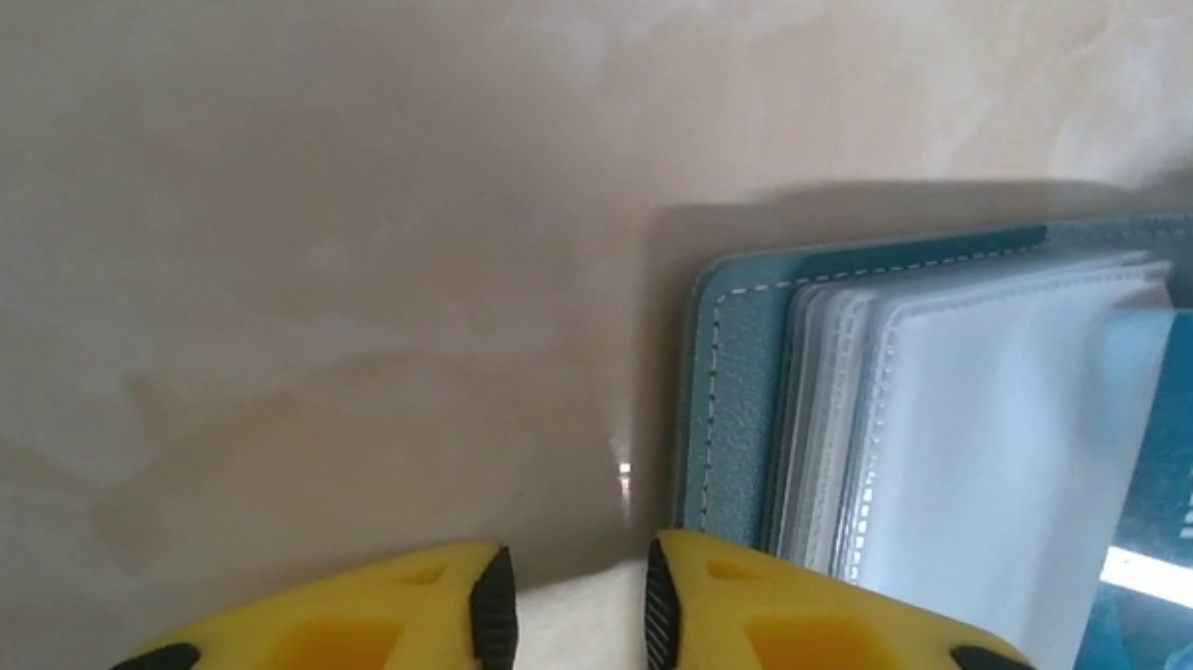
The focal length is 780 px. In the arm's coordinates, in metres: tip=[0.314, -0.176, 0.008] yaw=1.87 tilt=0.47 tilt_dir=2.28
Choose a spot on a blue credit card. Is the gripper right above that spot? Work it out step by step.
Blue credit card: at (1158, 591)
Where the gripper would land: (576, 564)
Offset right in the image ≈ 0.096 m
Offset up in the image ≈ -0.022 m
Image right, in the arm's axes = (cos(yaw), sin(yaw)) = (cos(1.87), sin(1.87)) = (-0.295, 0.956)
Image up, in the arm's axes = (-sin(yaw), cos(yaw)) = (-0.956, -0.295)
Move = offset right × image right + offset up × image up = 0.096 × (-0.295, 0.956) + (-0.022) × (-0.956, -0.295) = (-0.007, 0.098) m
New position = tip + move = (0.314, -0.176) + (-0.007, 0.098) = (0.307, -0.078) m
Distance to move = √((-0.007)² + 0.098²) = 0.098 m
Lined up (within 0.02 m)? 0.098 ≥ 0.02, so no
